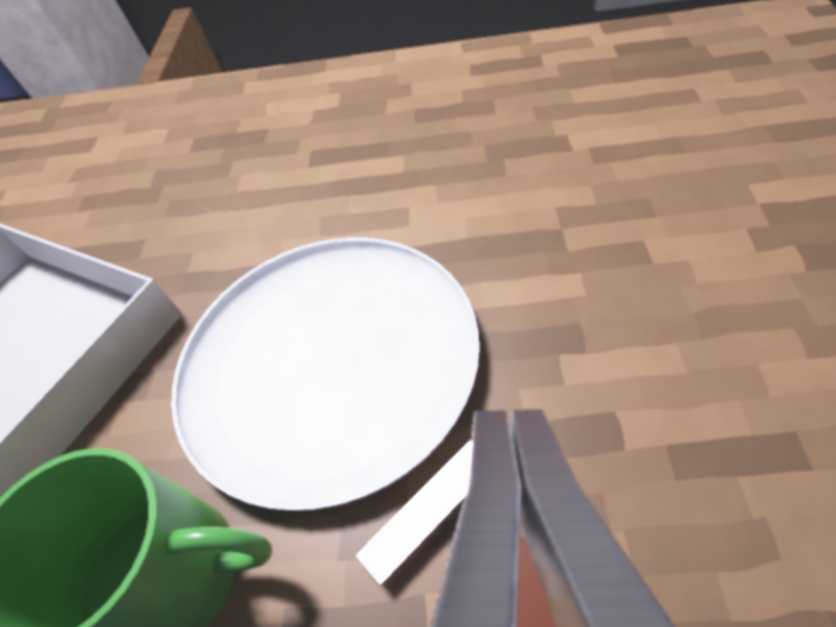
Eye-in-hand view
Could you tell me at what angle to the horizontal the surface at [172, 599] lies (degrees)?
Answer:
90°.
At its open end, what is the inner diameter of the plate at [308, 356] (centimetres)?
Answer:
20 cm.
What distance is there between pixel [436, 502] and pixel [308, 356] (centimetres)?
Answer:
14 cm.
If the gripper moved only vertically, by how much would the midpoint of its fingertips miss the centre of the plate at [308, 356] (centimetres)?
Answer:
18 cm.
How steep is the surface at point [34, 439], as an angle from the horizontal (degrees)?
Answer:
90°.
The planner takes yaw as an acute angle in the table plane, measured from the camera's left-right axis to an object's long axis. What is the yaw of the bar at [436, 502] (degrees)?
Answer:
42°.
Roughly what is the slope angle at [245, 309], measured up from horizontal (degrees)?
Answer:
21°.
